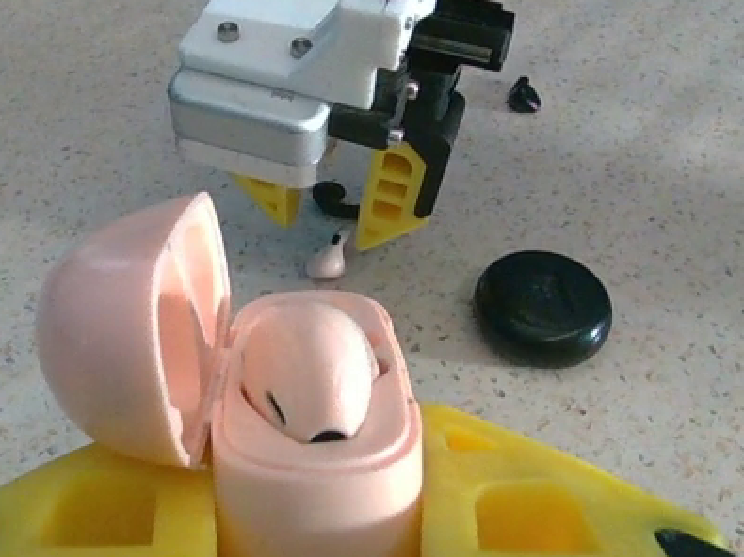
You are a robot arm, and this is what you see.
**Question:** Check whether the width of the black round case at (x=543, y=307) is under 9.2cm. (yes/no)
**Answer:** yes

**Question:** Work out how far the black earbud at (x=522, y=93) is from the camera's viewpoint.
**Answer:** The black earbud at (x=522, y=93) appears at a camera distance of 391mm.

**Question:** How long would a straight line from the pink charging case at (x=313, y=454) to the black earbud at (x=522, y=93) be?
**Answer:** A string stretched from the pink charging case at (x=313, y=454) to the black earbud at (x=522, y=93) would measure 354mm.

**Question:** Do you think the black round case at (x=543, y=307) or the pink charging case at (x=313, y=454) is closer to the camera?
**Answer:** Out of the black round case at (x=543, y=307) and the pink charging case at (x=313, y=454), closest to the camera is the pink charging case.

